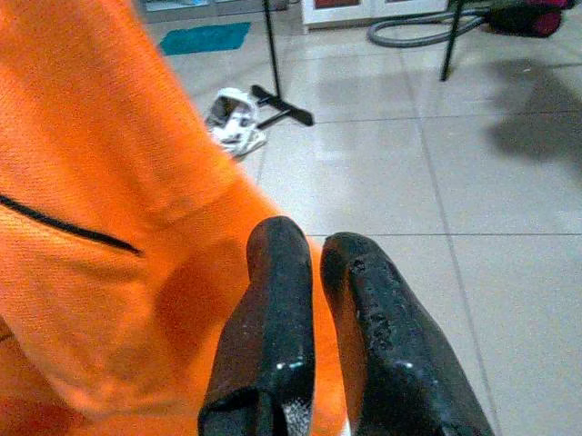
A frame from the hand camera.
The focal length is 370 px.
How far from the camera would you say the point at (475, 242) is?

around 87.3 centimetres

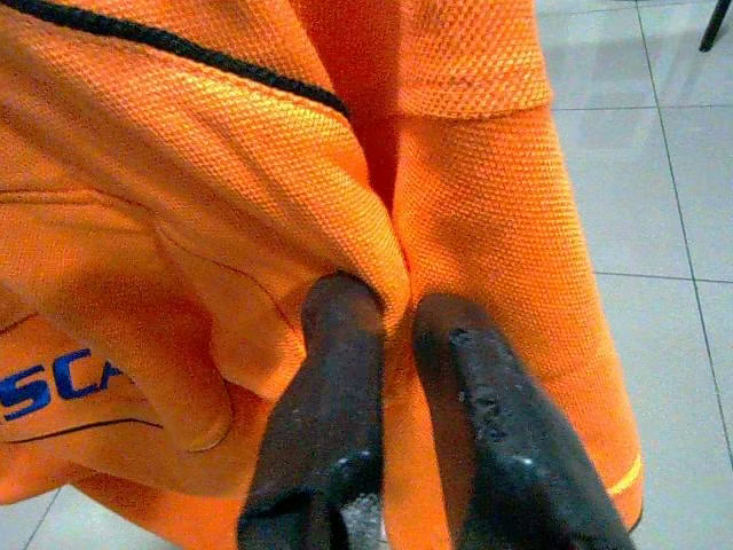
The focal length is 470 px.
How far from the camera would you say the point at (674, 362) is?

around 75.2 centimetres

